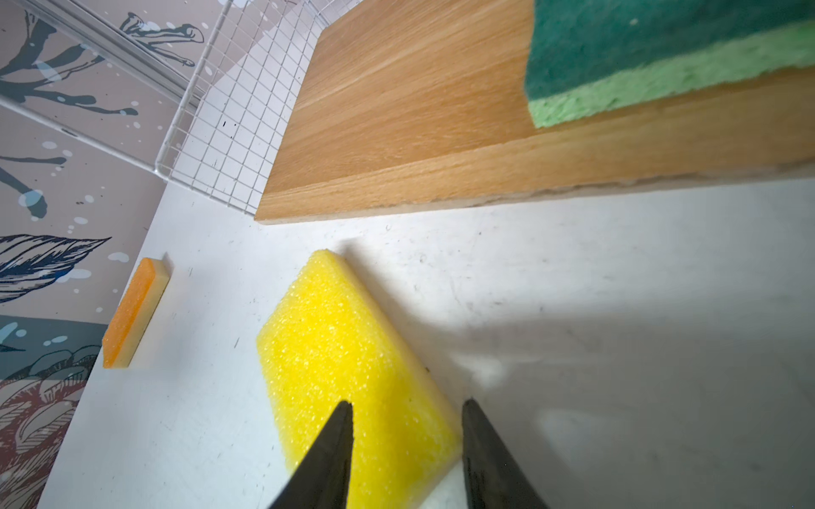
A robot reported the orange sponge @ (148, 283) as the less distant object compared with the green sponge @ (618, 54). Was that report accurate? no
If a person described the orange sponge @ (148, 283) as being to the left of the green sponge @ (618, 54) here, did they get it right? yes
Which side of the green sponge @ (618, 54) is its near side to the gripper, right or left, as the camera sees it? left
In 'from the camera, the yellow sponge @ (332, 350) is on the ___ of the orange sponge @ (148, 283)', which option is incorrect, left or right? left
